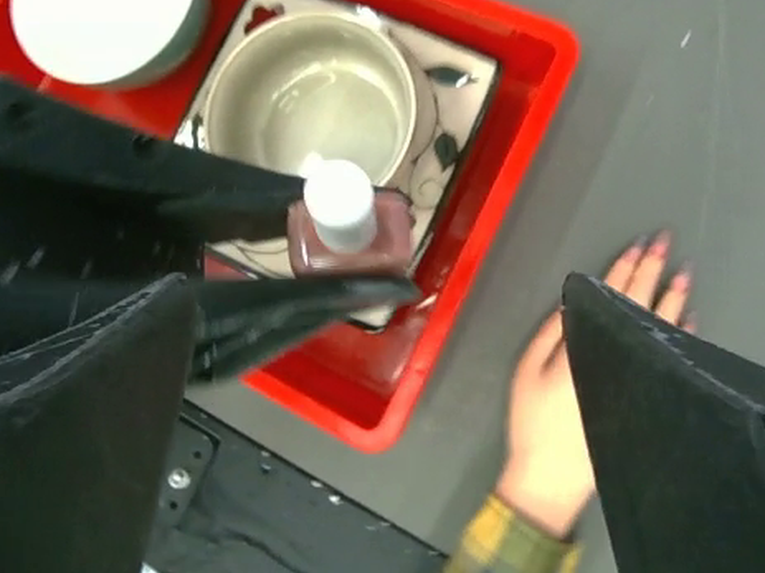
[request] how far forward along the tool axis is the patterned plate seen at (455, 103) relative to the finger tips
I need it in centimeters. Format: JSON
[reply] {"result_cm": 26.7}
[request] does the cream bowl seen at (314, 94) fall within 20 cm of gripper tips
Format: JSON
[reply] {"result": false}
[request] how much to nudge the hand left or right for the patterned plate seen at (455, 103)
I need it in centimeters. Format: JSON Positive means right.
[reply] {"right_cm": 4.6}
